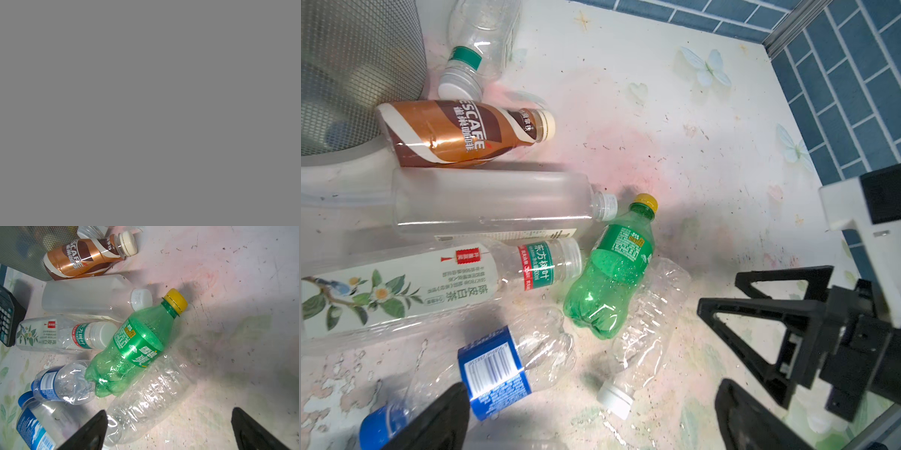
* **the blue-labelled bottle at (x=63, y=381) lateral displacement from the jaws:** Left by 15cm
* **forward distance from fingertips along the approach axis to the blue-labelled bottle at (x=63, y=381):** 8cm
